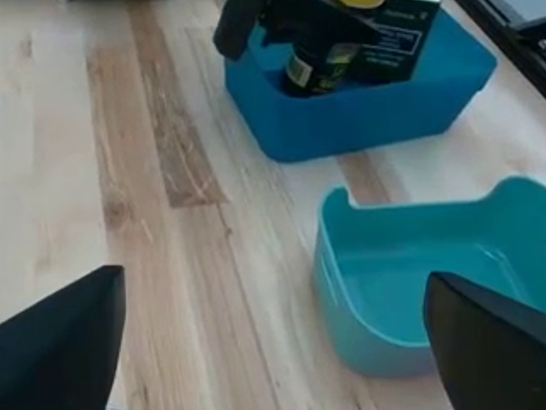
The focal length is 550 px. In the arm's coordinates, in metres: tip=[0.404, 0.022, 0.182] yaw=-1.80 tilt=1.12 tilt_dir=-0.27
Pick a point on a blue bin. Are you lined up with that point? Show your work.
Blue bin: pixel (349, 119)
Where the gripper would land if lowered vertically: below the image
Error right in the image ≈ 0.090 m
Error up in the image ≈ 0.249 m
Image right, in the arm's axes = (cos(yaw), sin(yaw)) = (cos(-1.80), sin(-1.80)) = (-0.227, -0.974)
Image up, in the arm's axes = (-sin(yaw), cos(yaw)) = (0.974, -0.227)
Move = error right × image right + error up × image up = 0.090 × (-0.227, -0.974) + 0.249 × (0.974, -0.227) = (0.222, -0.144) m
Goal = tip + move = (0.404, 0.022) + (0.222, -0.144) = (0.626, -0.122) m
Distance to move = √(0.222² + (-0.144)²) = 0.265 m
Lined up (within 0.02 m)? 0.265 ≥ 0.02, so no
